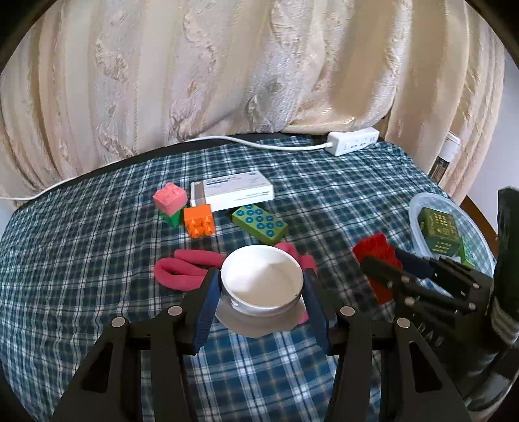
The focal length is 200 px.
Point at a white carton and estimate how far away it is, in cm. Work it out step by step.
Location: (247, 188)
Opposite edges: (190, 199), (271, 184)
Size in the image = √((271 − 190)² + (199 − 184)²) = 82 px
Physical size ≈ 9.8 cm
Depth = focal length × physical size / size in the image = 200 × 9.8 / 82 = 23.9 cm
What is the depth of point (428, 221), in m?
0.21
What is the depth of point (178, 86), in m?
0.28
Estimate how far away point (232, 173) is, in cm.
31.0
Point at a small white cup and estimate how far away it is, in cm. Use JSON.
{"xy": [262, 280], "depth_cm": 11.4}
